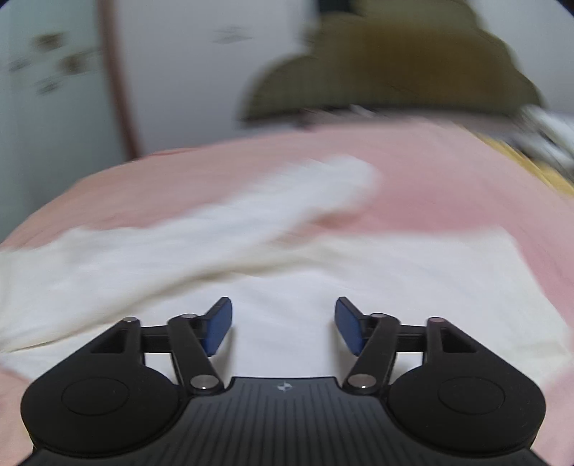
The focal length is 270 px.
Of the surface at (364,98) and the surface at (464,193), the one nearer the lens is the surface at (464,193).
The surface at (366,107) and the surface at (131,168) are 1164 millimetres apart.
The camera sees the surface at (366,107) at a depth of 1243 millimetres.
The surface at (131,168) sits 664 millimetres from the camera.
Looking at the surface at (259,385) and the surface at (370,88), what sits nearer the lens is the surface at (259,385).
